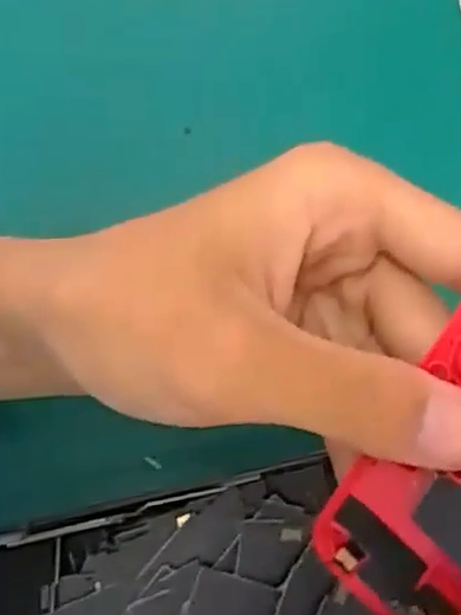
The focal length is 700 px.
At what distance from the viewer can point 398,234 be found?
0.570ft

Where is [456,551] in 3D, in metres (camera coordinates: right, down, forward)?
(0.054, 0.057, 0.167)

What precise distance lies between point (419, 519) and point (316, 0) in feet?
2.273

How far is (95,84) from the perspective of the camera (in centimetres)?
86.3

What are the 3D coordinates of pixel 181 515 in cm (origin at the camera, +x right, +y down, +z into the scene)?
(-1.8, 8.5, 31.3)

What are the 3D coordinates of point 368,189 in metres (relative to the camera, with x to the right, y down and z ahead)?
(0.035, -0.030, 0.174)

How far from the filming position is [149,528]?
0.315 meters

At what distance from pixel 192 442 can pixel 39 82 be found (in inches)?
25.34

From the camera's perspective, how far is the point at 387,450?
16.0cm

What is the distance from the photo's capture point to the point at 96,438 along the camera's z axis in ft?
1.242

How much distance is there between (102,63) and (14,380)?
68.5 centimetres

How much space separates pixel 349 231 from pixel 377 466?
59 millimetres

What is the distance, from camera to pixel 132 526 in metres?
0.315

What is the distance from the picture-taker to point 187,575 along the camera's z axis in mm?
302

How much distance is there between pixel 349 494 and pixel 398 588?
25 mm

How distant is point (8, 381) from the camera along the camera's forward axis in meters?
0.251

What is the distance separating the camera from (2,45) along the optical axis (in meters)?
0.848
